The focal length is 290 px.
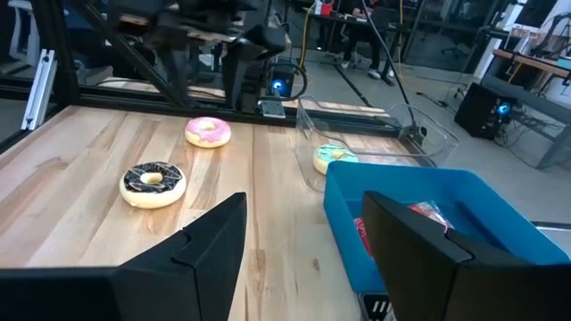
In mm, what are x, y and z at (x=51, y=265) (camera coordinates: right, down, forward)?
(-238, 109, 292)

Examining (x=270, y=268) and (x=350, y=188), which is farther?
(x=350, y=188)

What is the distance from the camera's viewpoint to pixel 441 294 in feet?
0.210

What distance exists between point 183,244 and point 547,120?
3905 mm

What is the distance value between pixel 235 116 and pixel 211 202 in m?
0.266

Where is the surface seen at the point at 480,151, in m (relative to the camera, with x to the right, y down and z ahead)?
(1.903, -0.072, 2.786)

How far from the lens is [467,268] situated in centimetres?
5.7

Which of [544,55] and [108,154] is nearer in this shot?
[108,154]

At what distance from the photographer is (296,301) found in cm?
30.4

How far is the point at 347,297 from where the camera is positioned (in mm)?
318

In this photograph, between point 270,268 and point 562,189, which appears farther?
point 562,189

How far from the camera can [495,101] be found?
288.2 cm

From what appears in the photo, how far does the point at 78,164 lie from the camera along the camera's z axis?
0.431 meters

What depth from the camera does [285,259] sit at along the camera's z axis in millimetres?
347

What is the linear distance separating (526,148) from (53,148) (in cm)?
374.7

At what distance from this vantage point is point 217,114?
2.039 feet

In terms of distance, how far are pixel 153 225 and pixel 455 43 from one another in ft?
17.496
